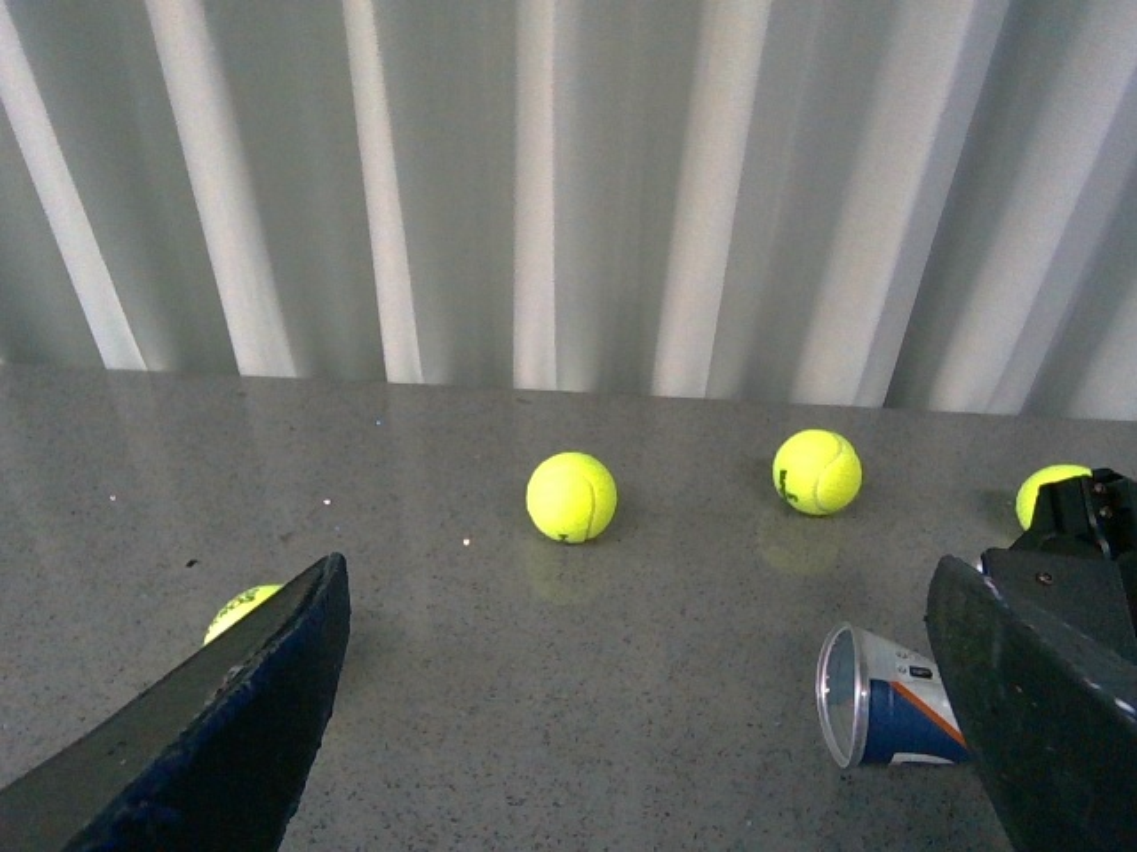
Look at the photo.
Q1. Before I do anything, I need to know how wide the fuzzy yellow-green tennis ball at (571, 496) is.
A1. 65 millimeters.

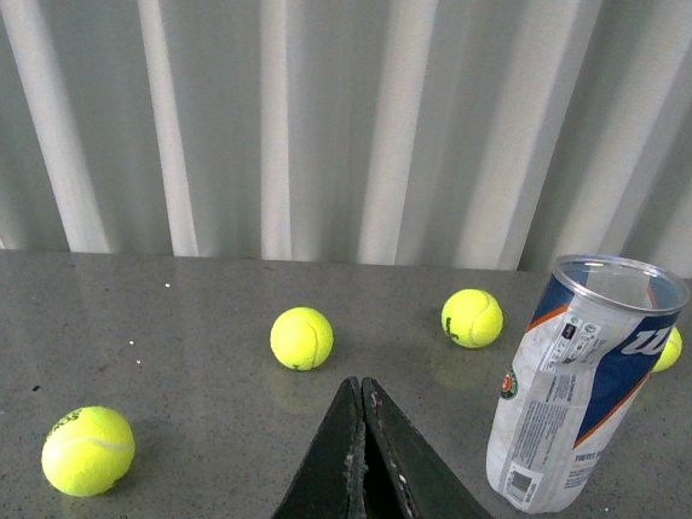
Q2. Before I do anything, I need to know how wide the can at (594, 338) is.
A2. 83 millimeters.

